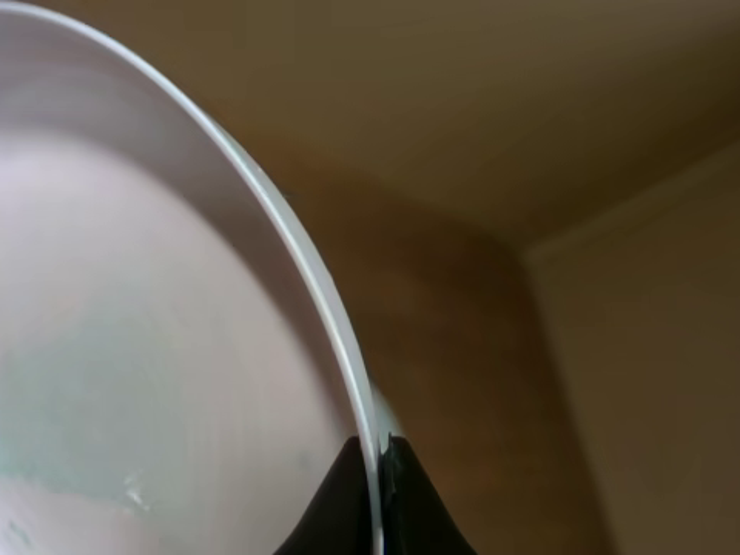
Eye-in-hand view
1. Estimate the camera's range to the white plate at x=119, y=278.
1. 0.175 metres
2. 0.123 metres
2
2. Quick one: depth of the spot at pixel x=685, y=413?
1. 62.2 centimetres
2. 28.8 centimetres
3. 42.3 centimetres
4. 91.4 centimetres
1
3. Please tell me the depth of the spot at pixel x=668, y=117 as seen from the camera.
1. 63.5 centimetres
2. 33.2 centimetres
1
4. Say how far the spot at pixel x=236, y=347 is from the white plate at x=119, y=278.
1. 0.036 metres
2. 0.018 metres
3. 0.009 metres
1
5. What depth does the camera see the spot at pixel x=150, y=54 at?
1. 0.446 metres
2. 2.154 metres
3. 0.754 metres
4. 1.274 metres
1
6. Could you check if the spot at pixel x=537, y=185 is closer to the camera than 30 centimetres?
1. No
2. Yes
1
